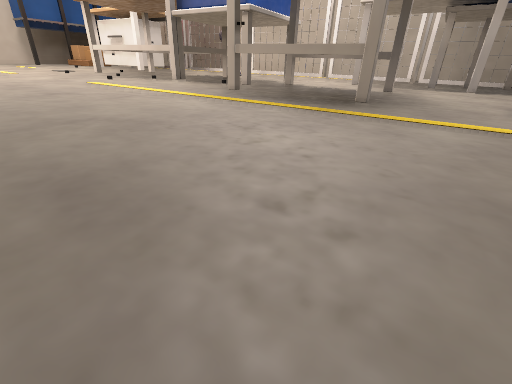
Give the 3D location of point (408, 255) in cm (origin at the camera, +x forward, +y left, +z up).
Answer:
(27.3, -15.4, -6.4)

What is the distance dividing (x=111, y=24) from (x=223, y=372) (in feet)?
17.579

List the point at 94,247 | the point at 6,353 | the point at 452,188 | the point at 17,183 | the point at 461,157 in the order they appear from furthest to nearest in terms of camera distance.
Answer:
the point at 461,157, the point at 452,188, the point at 17,183, the point at 94,247, the point at 6,353

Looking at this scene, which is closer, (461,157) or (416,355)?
(416,355)

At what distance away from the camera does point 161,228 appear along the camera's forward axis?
0.303 meters

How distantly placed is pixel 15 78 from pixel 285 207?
2.698m

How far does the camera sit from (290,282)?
234mm

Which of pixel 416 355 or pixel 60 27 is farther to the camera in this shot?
pixel 60 27

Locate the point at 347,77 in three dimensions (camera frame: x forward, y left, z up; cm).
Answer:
(390.2, -132.3, 165.6)

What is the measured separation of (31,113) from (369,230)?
1.059m

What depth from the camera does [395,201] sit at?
0.382m

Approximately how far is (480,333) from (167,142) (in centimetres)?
59.6

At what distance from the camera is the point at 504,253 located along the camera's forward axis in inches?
11.07

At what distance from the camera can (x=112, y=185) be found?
1.312ft

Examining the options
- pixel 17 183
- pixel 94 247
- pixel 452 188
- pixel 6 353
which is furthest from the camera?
pixel 452 188

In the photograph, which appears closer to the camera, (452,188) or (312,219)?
(312,219)

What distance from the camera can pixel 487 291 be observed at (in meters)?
0.232

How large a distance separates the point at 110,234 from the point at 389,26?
494.5 cm

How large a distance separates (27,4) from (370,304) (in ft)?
22.462

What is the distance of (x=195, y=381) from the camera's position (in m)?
0.160

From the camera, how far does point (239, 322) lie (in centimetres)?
19.7

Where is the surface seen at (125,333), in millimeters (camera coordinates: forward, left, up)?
(186, 90, -98)

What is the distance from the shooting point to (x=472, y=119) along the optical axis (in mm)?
1035
